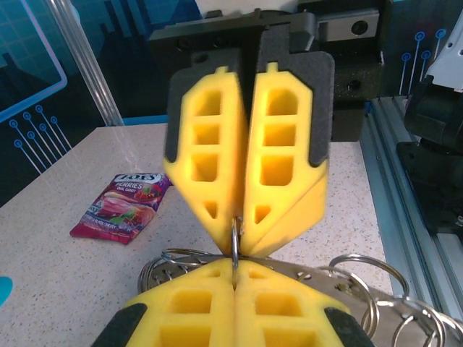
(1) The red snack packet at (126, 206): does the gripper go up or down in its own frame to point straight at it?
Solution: Go down.
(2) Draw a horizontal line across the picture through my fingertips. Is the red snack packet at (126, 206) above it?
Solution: Yes.
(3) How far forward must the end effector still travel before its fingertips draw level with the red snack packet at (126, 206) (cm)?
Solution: I'd say 31.7 centimeters.
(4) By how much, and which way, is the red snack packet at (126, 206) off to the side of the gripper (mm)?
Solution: 181 millimeters left or so.
